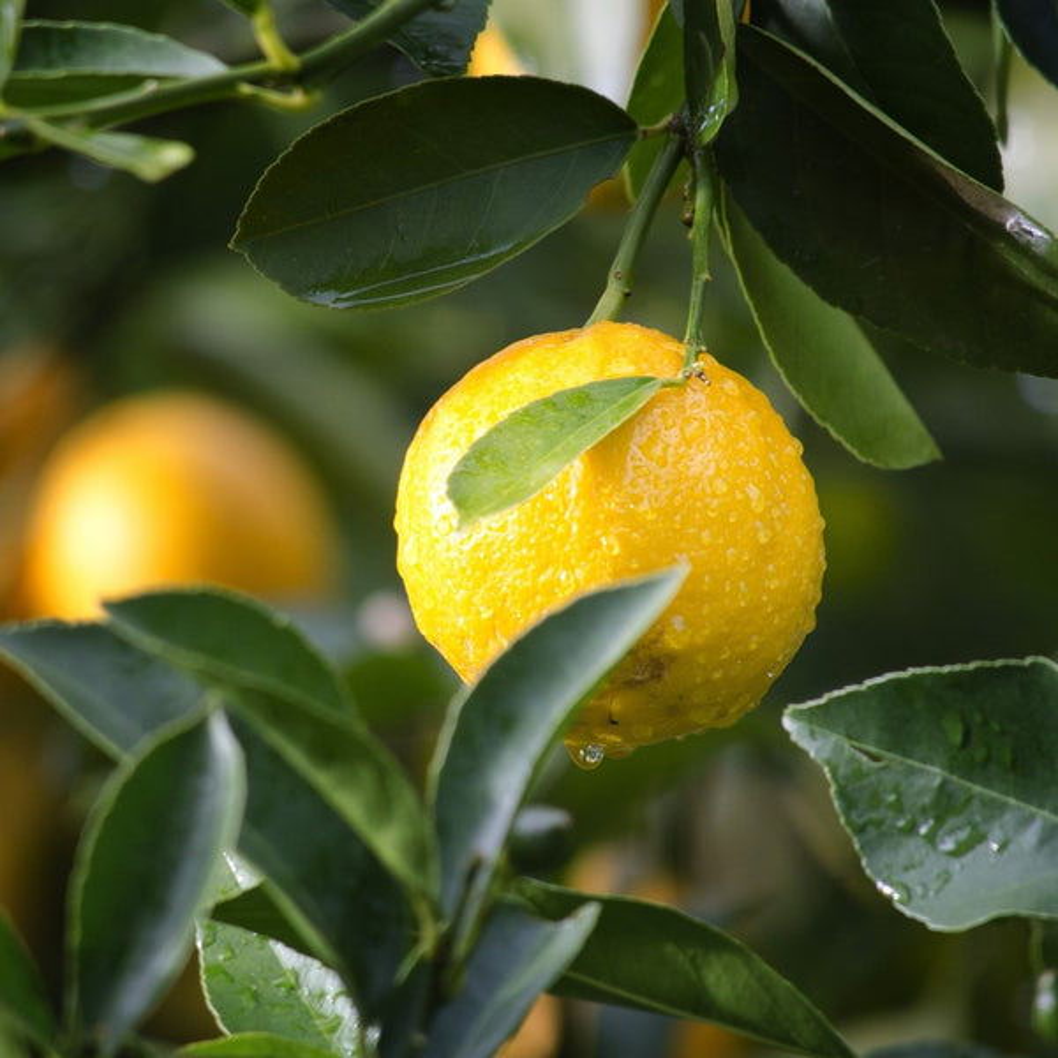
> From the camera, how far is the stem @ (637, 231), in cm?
About 44.4 centimeters.
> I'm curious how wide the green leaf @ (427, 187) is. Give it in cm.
About 3.3 centimeters.
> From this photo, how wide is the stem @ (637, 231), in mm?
About 4 millimeters.
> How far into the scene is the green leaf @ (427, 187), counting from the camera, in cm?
About 44.6 centimeters.
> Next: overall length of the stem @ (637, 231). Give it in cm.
About 3.3 centimeters.
